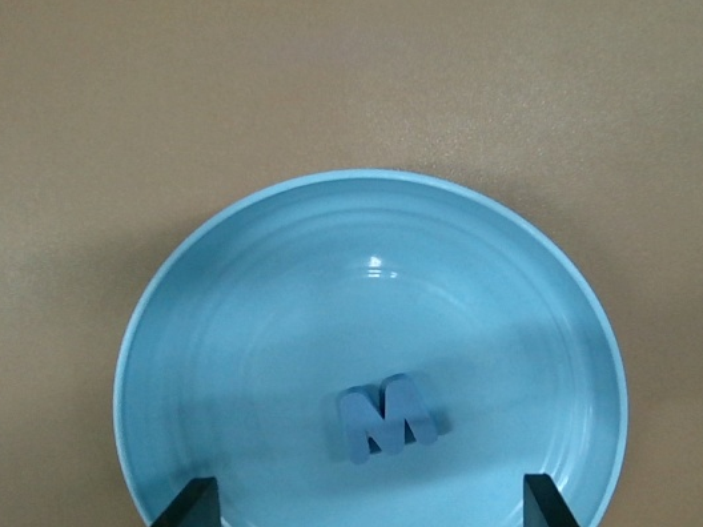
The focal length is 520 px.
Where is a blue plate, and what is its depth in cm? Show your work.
Position in the image: (333, 285)
Edges: (115, 390), (625, 390)
Apparent size = 625 - 115 = 510 px
True size ≈ 19.1 cm
Depth = focal length * true size / apparent size = 520 * 19.1 / 510 = 19.5 cm
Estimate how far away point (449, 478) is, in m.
0.221
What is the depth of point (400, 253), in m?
0.203
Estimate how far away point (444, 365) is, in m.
0.213
